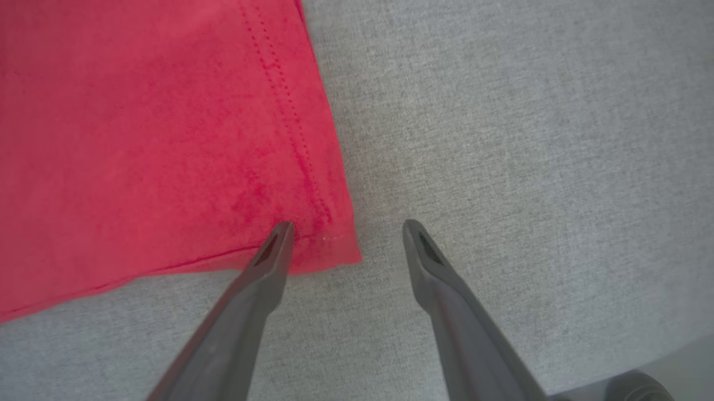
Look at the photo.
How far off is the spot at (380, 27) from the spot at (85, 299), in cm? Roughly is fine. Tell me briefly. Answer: ~17 centimeters
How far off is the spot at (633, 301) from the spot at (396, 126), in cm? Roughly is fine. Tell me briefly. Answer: ~14 centimeters
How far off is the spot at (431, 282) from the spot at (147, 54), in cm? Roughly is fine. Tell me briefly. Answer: ~14 centimeters
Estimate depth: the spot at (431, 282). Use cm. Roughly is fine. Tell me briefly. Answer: Maybe 8 centimeters.
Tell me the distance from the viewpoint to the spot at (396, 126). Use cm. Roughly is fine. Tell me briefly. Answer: I'd say 11 centimeters.
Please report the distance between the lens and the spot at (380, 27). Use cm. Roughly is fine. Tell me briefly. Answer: I'd estimate 11 centimeters.
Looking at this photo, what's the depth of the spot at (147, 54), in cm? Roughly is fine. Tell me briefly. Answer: That's 11 centimeters.
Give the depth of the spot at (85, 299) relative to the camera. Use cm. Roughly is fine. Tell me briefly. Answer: Close to 11 centimeters.
